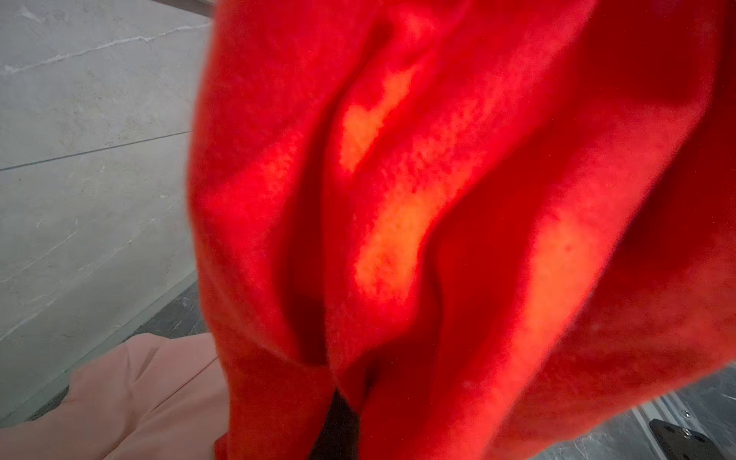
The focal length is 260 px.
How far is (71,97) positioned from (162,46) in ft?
0.439

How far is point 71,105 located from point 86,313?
0.827 feet

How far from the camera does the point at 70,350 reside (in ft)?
1.107

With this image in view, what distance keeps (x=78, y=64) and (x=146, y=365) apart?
0.328 m

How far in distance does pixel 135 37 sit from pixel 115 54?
0.117ft

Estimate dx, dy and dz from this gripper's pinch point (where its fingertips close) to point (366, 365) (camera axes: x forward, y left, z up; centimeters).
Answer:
(-2.5, 0.0, 1.4)

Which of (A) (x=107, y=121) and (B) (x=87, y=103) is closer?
(B) (x=87, y=103)

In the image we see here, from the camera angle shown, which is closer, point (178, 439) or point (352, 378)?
point (352, 378)

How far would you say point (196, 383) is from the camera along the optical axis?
0.279 m

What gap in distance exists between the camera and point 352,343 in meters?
0.064

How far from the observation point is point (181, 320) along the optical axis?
0.405m

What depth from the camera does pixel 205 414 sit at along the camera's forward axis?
25.9 cm

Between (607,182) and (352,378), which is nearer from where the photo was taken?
(607,182)

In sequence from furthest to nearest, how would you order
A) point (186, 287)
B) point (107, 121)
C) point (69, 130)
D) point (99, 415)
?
point (186, 287) > point (107, 121) > point (69, 130) > point (99, 415)

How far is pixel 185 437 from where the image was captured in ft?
0.799

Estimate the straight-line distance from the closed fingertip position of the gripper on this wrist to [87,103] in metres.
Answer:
0.438

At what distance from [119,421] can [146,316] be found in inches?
7.83

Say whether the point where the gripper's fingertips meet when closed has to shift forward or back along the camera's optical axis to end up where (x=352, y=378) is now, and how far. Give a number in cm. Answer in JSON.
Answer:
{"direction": "back", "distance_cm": 2.6}

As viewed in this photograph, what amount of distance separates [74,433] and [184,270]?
28.5 cm

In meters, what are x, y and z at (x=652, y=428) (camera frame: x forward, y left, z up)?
(0.353, -0.392, -0.268)

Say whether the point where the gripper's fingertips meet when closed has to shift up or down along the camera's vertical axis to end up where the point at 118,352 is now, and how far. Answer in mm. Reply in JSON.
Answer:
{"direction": "down", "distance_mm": 90}

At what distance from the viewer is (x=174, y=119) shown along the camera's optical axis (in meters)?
0.409

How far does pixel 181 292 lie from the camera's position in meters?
0.463

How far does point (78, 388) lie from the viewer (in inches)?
10.91

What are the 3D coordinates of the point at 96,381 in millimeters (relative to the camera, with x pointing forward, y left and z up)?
(277, 293, -163)

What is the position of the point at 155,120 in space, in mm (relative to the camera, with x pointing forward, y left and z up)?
(382, 317, 139)

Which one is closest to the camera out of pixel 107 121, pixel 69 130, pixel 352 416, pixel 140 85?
pixel 352 416
